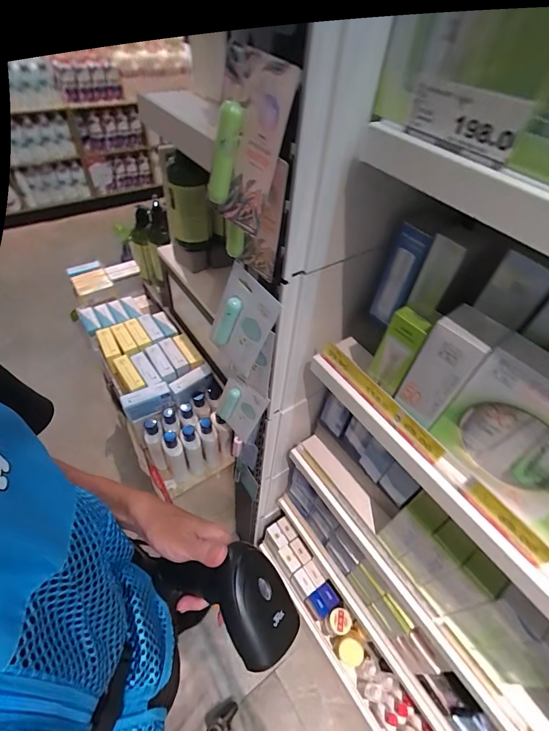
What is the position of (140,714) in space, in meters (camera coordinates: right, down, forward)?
(-0.132, 0.343, 0.343)

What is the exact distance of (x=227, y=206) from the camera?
1.079ft

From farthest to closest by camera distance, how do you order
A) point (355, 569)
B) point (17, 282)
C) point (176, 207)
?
point (17, 282), point (355, 569), point (176, 207)

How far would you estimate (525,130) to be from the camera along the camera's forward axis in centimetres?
23.2

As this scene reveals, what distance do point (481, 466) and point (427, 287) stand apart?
0.219m

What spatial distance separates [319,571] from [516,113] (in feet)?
3.710

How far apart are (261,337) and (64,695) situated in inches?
14.10

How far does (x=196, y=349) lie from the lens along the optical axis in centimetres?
87.1

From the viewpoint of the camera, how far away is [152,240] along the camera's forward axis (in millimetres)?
877

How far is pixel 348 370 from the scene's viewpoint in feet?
1.618

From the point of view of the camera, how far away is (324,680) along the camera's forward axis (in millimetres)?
1109

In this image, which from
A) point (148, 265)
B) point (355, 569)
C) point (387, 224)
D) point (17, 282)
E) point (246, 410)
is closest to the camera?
point (387, 224)

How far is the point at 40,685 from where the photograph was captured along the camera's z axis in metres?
0.231

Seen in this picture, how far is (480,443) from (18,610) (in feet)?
1.430

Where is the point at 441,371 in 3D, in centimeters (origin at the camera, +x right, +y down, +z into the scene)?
(17.4, 0.7, 36.5)

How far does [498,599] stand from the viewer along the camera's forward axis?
1.504 ft

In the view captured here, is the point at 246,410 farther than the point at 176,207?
No

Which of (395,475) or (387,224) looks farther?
(395,475)

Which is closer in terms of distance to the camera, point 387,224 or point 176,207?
point 387,224

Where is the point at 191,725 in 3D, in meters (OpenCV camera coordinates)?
(-0.240, 1.038, 1.008)

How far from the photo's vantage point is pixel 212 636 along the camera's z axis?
3.798ft

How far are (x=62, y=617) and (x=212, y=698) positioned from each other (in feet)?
3.675

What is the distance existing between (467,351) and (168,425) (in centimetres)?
65.9
